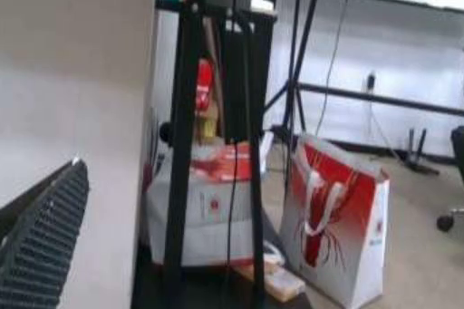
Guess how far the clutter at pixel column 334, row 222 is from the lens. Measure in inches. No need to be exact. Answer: 49
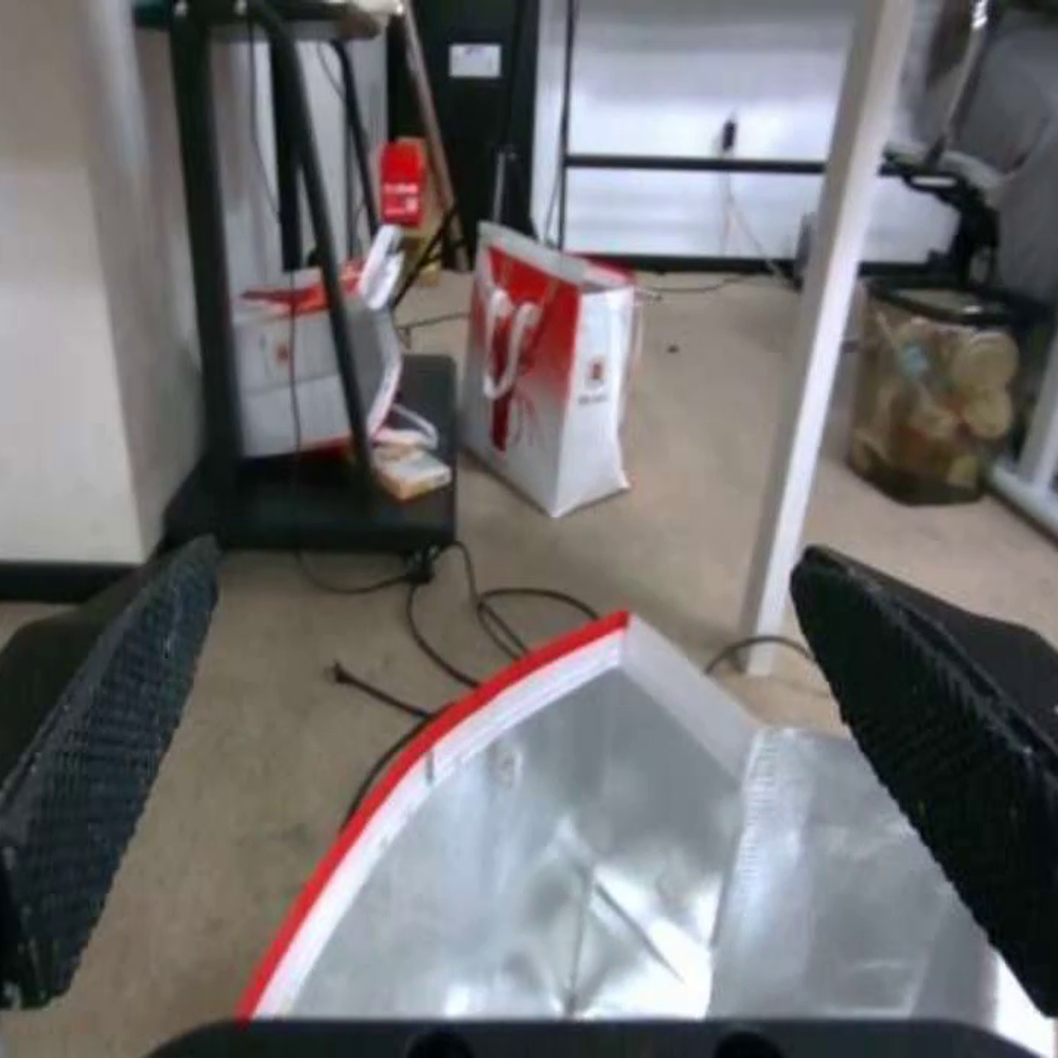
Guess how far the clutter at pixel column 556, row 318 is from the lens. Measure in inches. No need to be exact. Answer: 44
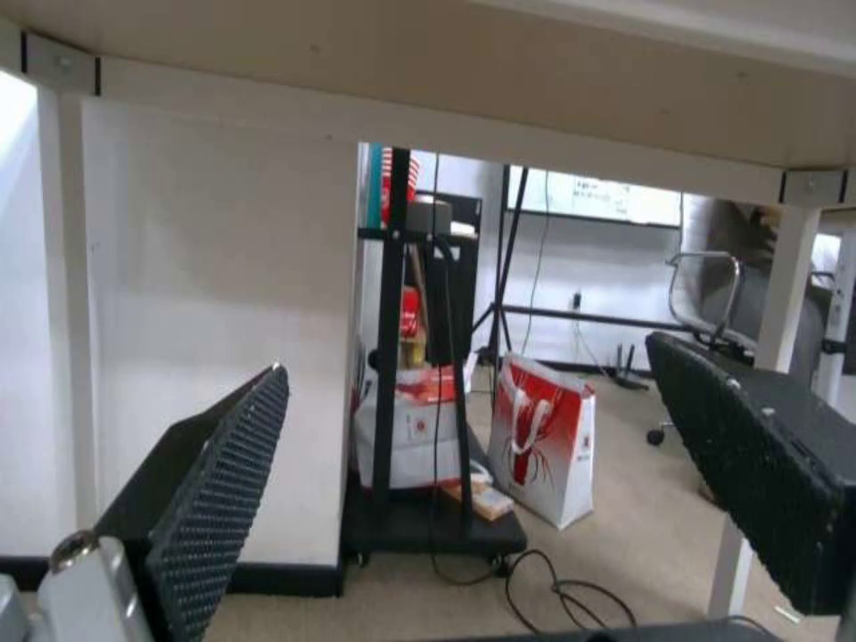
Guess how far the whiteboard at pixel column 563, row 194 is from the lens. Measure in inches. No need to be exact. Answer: 102
